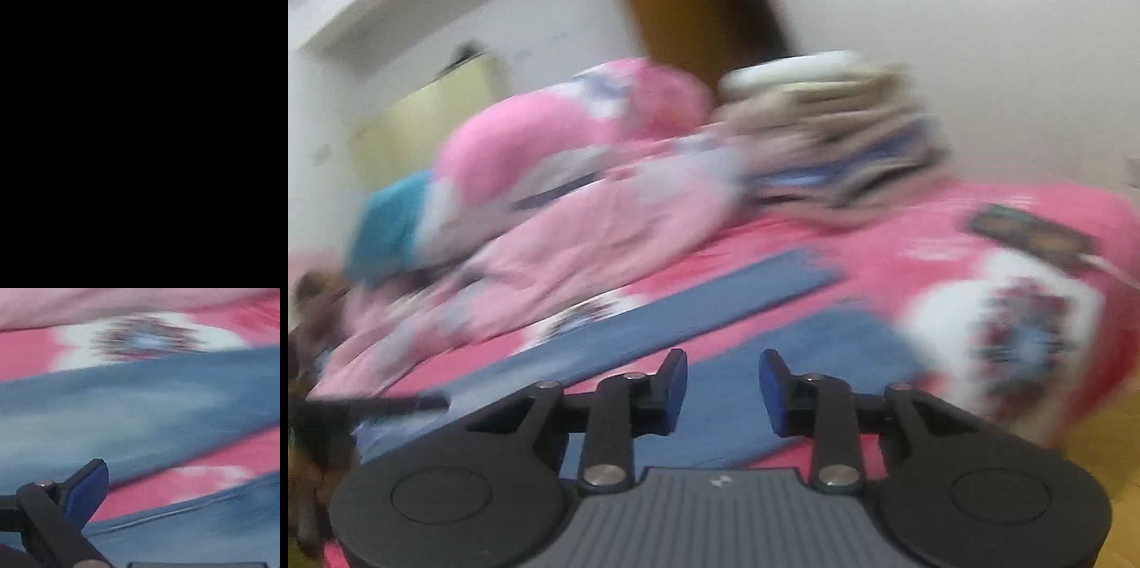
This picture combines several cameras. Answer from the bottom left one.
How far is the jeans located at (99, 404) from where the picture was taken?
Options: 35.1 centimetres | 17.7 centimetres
35.1 centimetres

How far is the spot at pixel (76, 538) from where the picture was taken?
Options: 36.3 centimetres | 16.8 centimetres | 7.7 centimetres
7.7 centimetres

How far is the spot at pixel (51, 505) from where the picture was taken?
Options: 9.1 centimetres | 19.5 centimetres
9.1 centimetres

